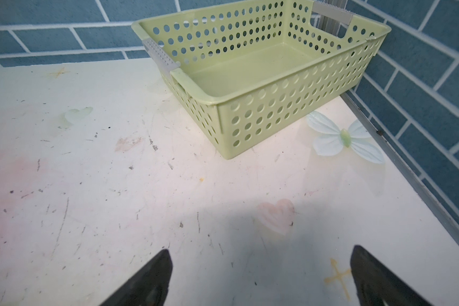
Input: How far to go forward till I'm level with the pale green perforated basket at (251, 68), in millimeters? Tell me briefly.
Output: About 304 mm.
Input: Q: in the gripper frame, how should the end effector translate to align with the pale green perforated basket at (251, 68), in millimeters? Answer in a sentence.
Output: Move 11 mm left and 68 mm up to align with the pale green perforated basket at (251, 68).
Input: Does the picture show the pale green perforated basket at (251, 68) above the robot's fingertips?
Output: Yes.
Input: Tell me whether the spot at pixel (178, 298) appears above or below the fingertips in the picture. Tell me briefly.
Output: The spot at pixel (178, 298) appears below the fingertips in the picture.
